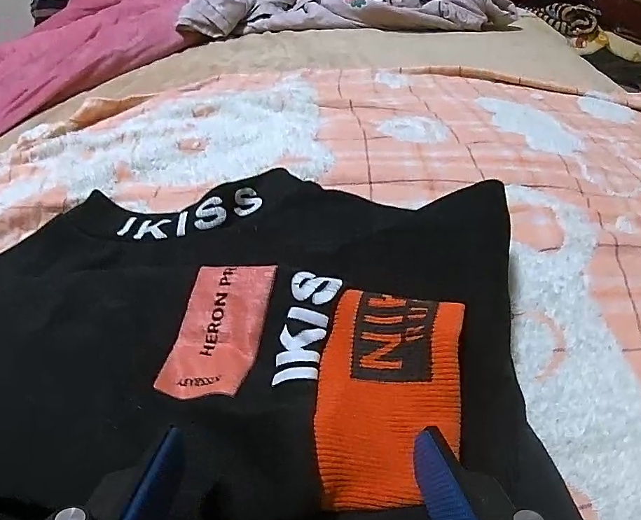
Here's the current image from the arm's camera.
Need depth of the spot at pixel (87, 473) from the camera. Roughly is fine.
Answer:
Roughly 125 mm.
I'd like the distance from the camera to the spot at pixel (331, 280). Roughly is fine.
Answer:
Roughly 178 mm.
I'm trying to figure out how much farther back the spot at pixel (18, 367) is than the spot at pixel (87, 433). Any idea? Roughly is fine.
Answer:
Roughly 28 mm.
In this picture, how far from the camera is the spot at pixel (180, 410)? Roughly is fine.
Answer:
Roughly 151 mm.
